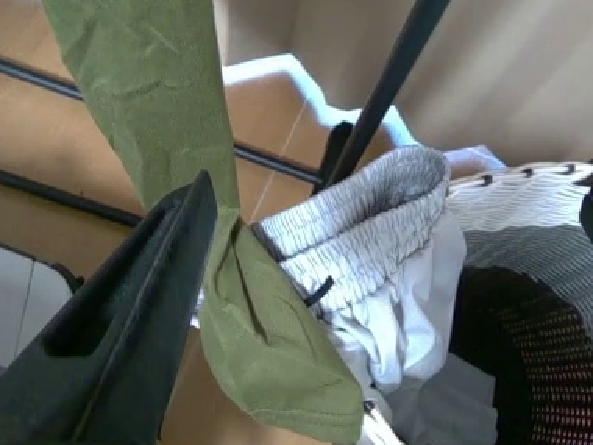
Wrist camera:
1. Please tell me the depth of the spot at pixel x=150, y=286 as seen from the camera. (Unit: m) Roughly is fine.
Approx. 0.13 meters.
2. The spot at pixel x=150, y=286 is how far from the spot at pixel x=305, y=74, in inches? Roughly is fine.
Approx. 34 inches.
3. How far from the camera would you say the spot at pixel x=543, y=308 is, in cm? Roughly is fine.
Approx. 71 centimeters.
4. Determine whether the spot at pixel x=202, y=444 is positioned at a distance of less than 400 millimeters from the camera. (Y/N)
N.
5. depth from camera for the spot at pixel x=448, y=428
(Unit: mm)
Approx. 697 millimeters.
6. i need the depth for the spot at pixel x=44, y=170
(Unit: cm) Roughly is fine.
Approx. 73 centimeters.
